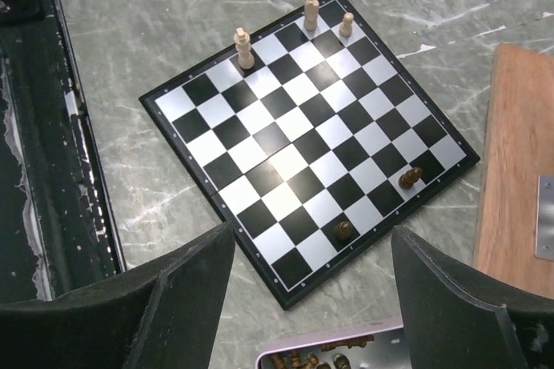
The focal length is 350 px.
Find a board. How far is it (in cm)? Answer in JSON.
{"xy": [298, 134], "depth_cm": 39.2}
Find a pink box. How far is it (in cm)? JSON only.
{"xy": [379, 360], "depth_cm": 35.8}
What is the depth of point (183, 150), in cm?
37.5
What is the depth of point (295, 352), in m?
0.344
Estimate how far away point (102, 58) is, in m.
0.408
